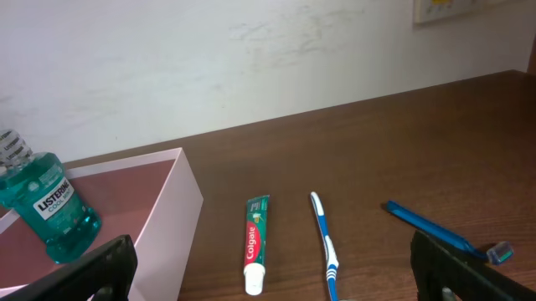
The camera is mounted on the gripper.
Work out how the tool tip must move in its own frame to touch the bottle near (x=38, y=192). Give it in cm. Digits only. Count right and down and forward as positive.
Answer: [-26.3, 10.2, 18.7]
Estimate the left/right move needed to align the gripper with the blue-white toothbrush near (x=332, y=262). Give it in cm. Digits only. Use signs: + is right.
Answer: 6.3
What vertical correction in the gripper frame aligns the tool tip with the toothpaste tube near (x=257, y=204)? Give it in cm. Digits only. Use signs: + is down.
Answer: 14.3
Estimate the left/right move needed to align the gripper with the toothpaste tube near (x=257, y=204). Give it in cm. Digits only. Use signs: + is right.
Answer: -1.2
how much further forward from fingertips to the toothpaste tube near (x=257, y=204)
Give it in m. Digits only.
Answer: 0.224
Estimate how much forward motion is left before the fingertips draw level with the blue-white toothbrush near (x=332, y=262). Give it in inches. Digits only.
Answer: 4.8
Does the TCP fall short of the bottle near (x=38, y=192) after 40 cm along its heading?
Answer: No
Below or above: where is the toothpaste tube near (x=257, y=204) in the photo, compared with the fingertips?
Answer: Above
